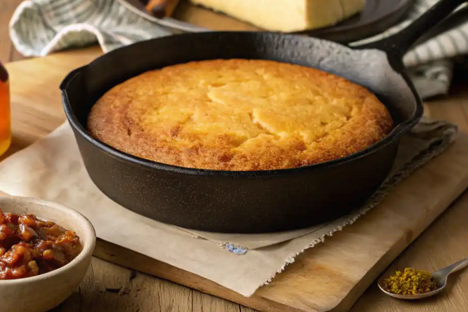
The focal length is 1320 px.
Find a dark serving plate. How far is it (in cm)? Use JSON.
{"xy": [196, 18], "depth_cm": 108.0}
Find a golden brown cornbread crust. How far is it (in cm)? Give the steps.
Location: (239, 115)
Edges: (89, 115), (391, 120)
Size in pixels = √((391 - 89)² + (120 - 115)²) = 302 px
Real size ≈ 19.1 cm
Distance from the camera = focal length · real size / size in pixels = 1320 · 19.1 / 302 = 83.5 cm
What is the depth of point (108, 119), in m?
0.840
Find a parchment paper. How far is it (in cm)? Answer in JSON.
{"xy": [180, 244], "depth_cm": 78.2}
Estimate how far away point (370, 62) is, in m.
0.895
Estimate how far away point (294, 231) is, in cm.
79.2
